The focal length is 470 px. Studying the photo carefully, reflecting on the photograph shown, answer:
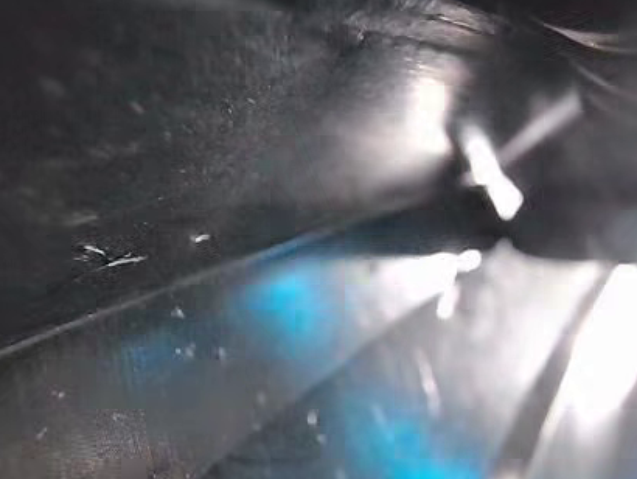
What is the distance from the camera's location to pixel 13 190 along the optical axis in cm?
7.1

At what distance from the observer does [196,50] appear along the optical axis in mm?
75

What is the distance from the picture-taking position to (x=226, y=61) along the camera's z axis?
0.08 m

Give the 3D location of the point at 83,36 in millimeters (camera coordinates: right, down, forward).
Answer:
(-30, -26, 64)

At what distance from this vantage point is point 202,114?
84 millimetres

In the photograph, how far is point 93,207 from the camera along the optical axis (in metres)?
0.08

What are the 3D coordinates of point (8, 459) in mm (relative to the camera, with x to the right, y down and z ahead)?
(-52, 36, 74)

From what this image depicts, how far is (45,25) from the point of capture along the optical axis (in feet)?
0.20

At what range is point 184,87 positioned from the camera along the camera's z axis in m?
0.08

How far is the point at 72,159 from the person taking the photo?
0.242 feet

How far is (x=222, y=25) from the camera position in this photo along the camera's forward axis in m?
0.07
